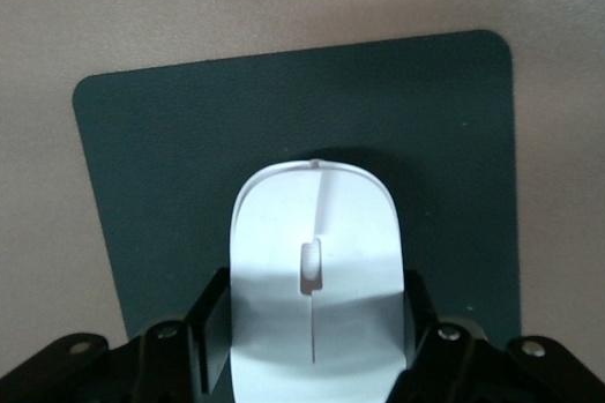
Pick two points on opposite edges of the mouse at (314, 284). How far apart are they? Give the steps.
True size ~ 5.3 cm
Endpoints: (231, 284), (403, 284)
Size in the image = 403 - 231 = 172 px
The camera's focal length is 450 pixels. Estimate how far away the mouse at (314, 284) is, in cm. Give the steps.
Depth = focal length * true size / size in the image = 450 * 5.3 / 172 = 13.9 cm
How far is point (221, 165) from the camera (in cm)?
17.1
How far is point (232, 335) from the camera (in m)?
0.142
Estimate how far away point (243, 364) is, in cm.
13.9
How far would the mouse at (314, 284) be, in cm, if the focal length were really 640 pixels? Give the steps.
Depth = focal length * true size / size in the image = 640 * 5.3 / 172 = 19.7 cm
